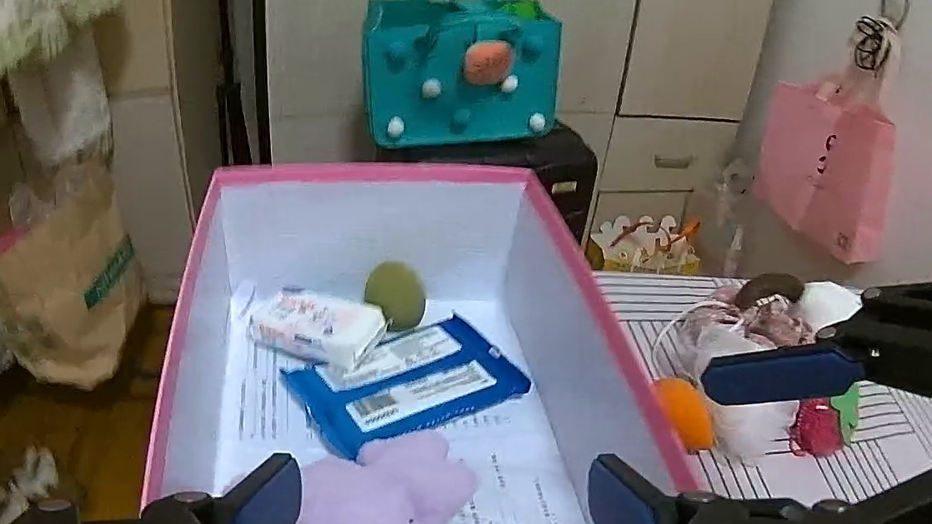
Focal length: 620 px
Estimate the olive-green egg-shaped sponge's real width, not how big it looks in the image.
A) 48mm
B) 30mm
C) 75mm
A

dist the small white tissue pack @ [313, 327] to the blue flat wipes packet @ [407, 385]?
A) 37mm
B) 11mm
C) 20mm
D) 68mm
D

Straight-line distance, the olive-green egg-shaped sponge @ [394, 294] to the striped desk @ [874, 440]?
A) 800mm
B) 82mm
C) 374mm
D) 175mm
C

